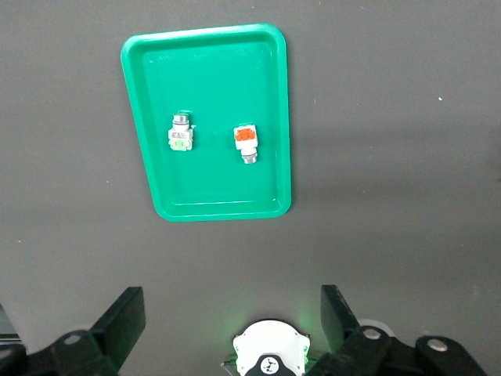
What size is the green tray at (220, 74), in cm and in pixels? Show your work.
Real size: about 32.9 cm
Edge pixels: (201, 29), (218, 219)
Size in pixels = sqrt((218 - 201)^2 + (219 - 29)^2) = 191 px
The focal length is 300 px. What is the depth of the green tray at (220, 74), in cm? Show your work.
Depth = focal length * real size / size in pixels = 300 * 32.9 / 191 = 51.7 cm
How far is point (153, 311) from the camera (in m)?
0.739
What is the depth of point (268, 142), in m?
0.552
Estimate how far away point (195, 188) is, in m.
0.597
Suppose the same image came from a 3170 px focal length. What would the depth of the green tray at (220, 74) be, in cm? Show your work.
Depth = focal length * real size / size in pixels = 3170 * 32.9 / 191 = 546.0 cm
